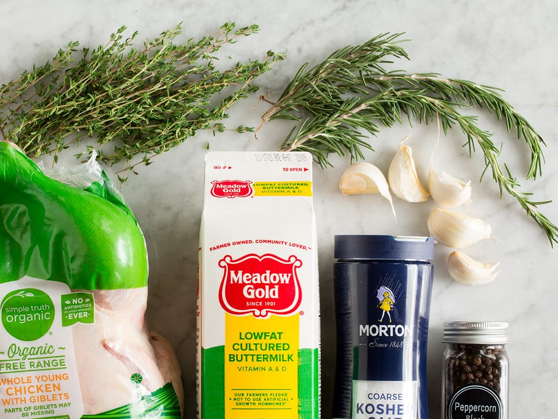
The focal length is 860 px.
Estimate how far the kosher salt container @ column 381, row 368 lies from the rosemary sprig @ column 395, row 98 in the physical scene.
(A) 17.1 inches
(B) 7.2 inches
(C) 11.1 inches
B
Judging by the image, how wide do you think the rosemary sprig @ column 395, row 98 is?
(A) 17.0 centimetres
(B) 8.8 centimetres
B
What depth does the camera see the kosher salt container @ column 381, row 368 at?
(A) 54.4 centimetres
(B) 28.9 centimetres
A
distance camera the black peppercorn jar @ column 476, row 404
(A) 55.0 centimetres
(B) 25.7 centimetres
A
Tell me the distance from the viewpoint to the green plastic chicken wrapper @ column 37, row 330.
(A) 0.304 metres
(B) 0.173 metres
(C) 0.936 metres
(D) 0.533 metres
D
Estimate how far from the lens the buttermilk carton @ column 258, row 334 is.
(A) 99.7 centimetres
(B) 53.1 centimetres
B
